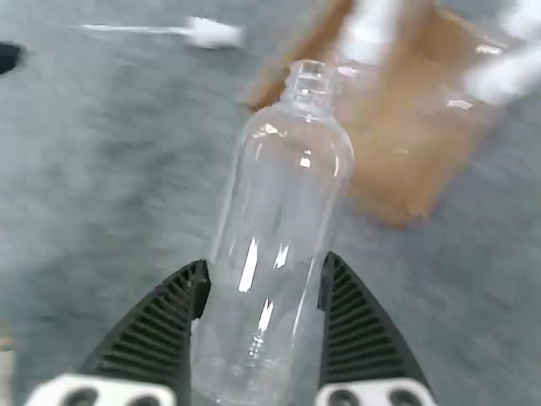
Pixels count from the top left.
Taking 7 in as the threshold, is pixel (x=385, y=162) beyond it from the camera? Yes.
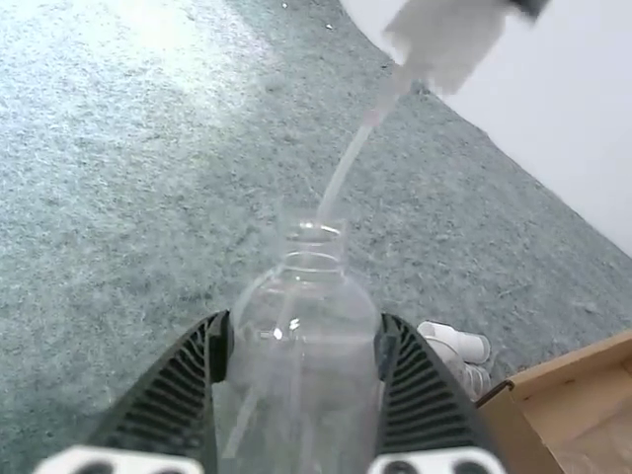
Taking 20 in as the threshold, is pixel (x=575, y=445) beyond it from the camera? No.
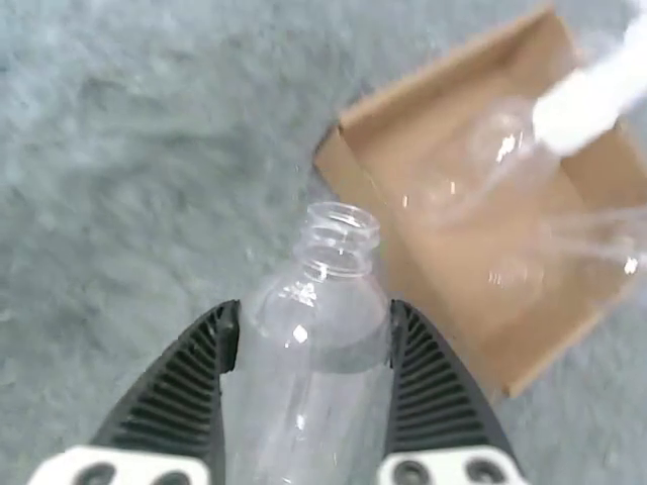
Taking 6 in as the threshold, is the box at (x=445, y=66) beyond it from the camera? Yes.
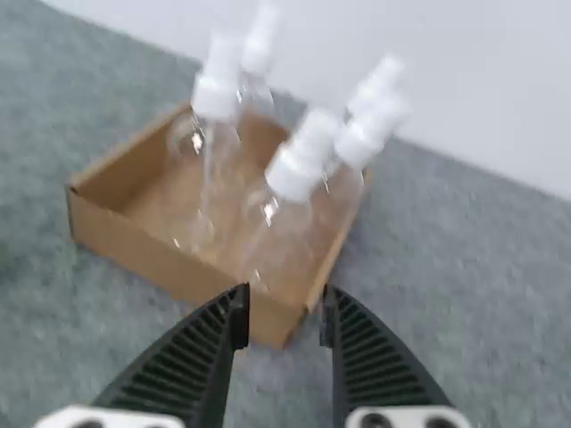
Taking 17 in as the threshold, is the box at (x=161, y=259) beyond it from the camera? No.
